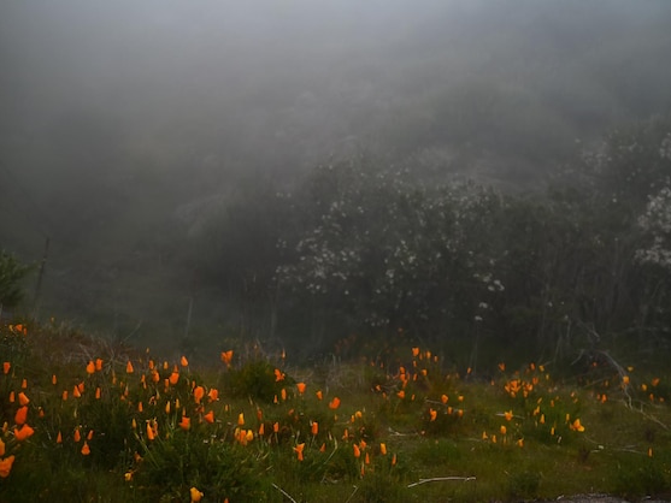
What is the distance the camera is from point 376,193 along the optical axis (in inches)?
1139

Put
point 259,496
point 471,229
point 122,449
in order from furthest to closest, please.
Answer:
1. point 471,229
2. point 122,449
3. point 259,496

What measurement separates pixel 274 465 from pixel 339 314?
23.7 m

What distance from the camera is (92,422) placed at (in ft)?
13.0

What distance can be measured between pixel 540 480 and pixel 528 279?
2102 cm

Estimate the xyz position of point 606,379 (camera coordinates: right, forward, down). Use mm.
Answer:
(5757, 12214, 2725)

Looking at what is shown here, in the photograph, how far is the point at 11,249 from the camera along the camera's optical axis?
41.5 meters

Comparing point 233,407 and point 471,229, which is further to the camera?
point 471,229

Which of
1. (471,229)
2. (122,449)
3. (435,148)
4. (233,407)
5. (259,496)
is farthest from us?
(435,148)

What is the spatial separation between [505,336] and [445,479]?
21.1m

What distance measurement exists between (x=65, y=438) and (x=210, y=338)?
2280 cm

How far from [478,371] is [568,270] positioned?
246 inches

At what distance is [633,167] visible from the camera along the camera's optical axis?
2791cm

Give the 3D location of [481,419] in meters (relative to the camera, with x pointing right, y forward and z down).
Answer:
(1.71, 6.72, 1.97)

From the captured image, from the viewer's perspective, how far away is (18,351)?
5.78 metres

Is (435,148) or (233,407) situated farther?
(435,148)

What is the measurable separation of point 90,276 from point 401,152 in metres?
23.6

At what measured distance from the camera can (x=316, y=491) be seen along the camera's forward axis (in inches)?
154

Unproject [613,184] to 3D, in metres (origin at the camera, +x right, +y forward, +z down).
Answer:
(13.94, 28.81, -3.35)

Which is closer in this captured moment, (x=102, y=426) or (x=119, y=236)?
(x=102, y=426)

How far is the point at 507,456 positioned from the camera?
5.43 meters

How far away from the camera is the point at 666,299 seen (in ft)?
73.2

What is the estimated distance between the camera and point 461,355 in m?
24.0
